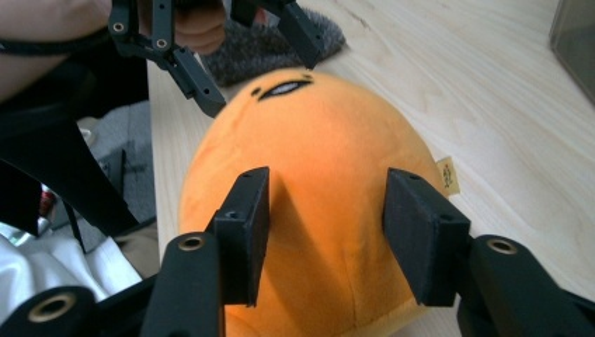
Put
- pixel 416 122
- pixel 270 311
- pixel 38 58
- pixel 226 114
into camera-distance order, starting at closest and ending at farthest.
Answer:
pixel 270 311
pixel 226 114
pixel 416 122
pixel 38 58

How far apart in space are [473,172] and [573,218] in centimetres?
5.7

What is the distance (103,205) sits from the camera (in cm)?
46.9

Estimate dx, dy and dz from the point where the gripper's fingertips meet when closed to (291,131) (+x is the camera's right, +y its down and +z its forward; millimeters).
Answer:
(-11, -21, 10)

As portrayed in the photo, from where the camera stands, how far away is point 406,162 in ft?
0.401

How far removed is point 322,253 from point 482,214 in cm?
13.1

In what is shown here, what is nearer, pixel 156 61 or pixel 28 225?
pixel 156 61

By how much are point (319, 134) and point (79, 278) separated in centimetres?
32.0

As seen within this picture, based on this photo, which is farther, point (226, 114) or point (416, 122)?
point (416, 122)

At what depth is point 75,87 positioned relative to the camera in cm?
32.8

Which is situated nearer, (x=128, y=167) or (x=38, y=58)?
(x=38, y=58)

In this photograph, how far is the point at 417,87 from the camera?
267 millimetres

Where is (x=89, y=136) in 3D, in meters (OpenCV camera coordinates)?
(-1.049, -0.159, 1.526)

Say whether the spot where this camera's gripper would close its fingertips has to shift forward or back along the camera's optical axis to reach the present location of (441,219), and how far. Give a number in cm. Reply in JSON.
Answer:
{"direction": "back", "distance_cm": 4.3}

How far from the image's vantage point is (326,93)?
134mm

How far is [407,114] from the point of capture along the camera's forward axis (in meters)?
0.252

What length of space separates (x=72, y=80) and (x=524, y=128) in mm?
432

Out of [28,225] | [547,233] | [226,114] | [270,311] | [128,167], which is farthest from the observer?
[128,167]

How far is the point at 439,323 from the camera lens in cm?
16.0

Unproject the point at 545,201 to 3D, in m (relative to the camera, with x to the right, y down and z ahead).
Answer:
(0.150, 0.020, 0.184)

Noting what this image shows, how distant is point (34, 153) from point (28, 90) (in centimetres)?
8.4

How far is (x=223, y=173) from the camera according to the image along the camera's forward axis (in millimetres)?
114

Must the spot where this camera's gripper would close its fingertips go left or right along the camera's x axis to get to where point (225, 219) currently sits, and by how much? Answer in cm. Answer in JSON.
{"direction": "left", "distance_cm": 2.5}

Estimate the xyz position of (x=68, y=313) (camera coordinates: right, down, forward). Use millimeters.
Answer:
(-38, 24, 50)

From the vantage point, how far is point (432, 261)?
2.78 inches

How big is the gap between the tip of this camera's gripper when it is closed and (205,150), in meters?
0.059

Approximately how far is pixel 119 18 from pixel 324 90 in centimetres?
13.5
